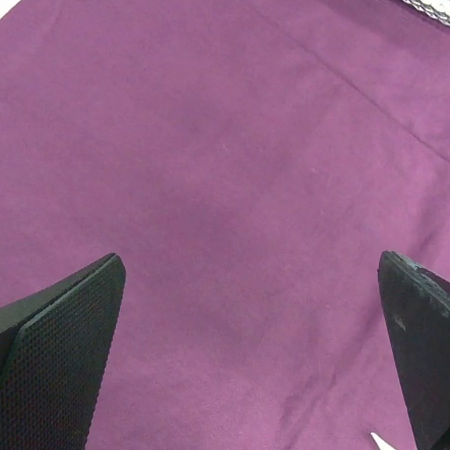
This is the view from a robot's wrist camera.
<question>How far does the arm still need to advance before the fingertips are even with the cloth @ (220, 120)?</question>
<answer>Approximately 14.0 cm.</answer>
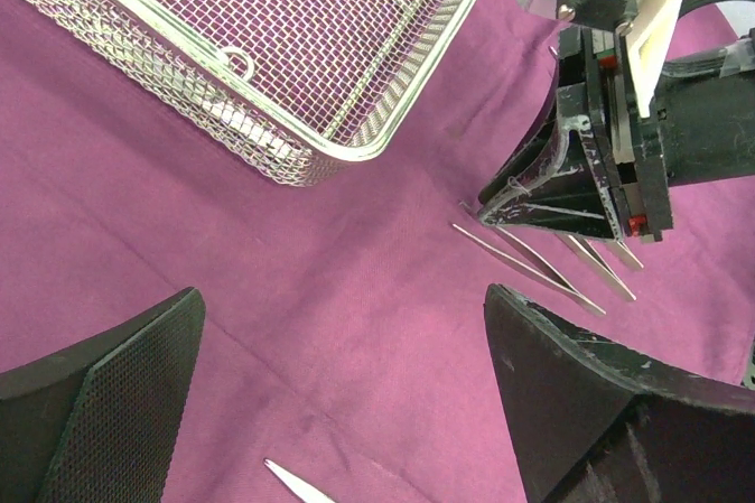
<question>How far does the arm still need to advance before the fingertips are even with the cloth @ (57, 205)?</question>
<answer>Approximately 7.0 cm.</answer>
